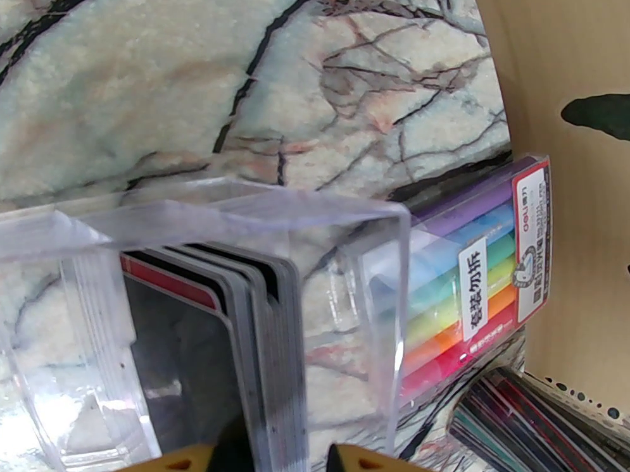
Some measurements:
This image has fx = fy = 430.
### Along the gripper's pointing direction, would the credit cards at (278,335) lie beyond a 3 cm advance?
No.

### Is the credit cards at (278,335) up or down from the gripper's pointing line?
Up.

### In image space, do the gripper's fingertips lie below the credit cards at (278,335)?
Yes.

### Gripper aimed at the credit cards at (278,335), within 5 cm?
Yes.

